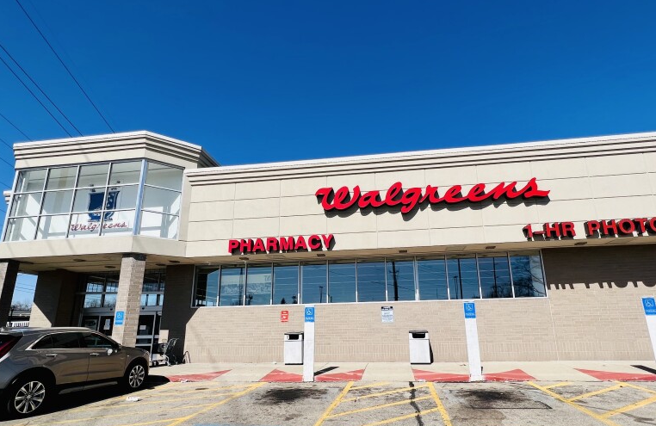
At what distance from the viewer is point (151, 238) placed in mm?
15640

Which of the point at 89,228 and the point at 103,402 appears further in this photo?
the point at 89,228

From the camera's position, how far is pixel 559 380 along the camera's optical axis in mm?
10194

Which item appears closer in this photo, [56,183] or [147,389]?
[147,389]

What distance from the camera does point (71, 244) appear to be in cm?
1591

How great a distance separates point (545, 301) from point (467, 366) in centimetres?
399

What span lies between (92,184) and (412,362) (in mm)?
15612

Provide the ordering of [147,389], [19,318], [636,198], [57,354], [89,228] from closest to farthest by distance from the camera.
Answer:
[57,354]
[147,389]
[636,198]
[89,228]
[19,318]

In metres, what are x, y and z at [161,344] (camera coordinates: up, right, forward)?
(-5.44, -6.85, 16.56)

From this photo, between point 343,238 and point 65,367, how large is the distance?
363 inches

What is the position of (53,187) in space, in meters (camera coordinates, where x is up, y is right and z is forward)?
(1.16, -12.26, 18.17)

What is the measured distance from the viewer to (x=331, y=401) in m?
8.62

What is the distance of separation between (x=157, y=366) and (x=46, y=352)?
7.53 m

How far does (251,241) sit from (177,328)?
16.7 ft

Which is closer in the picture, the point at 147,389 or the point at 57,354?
the point at 57,354

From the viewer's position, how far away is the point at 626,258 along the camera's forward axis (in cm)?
1407

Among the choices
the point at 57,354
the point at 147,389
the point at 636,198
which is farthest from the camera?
the point at 636,198

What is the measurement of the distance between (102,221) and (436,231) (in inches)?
515

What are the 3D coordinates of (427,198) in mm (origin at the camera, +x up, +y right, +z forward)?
(555, 3796, 14717)

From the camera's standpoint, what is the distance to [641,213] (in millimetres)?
13138

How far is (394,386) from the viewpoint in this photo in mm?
10070

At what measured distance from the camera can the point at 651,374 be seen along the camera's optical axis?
10.7 meters

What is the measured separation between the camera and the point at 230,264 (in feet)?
56.7
